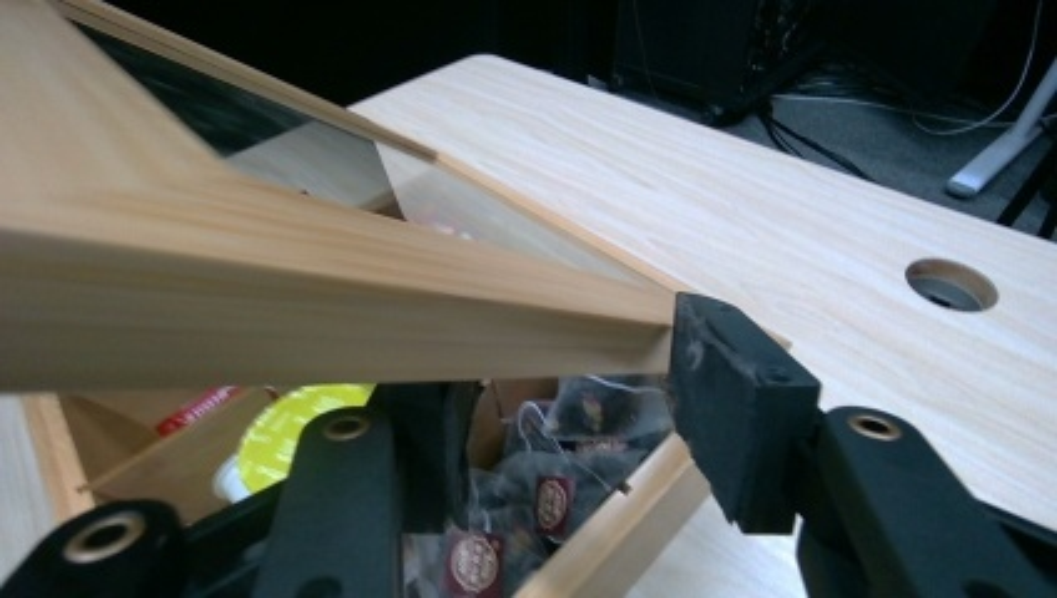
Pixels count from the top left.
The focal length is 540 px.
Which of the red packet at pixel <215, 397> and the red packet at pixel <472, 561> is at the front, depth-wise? the red packet at pixel <472, 561>
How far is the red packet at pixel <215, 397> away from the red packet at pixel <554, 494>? around 0.15 meters
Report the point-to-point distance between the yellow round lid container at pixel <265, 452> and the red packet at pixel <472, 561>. around 0.09 meters
